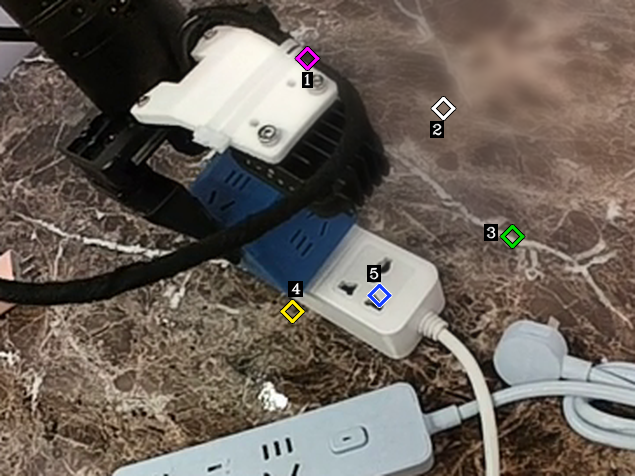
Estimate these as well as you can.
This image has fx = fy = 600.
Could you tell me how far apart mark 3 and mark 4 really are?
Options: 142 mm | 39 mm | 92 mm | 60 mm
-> 142 mm
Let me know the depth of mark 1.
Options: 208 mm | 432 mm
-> 208 mm
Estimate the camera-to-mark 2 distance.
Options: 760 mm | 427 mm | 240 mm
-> 427 mm
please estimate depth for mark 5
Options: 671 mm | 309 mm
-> 309 mm
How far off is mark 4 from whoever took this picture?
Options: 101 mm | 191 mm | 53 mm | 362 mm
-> 362 mm
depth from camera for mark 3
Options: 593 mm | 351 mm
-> 351 mm
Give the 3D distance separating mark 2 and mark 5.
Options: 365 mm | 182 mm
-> 182 mm
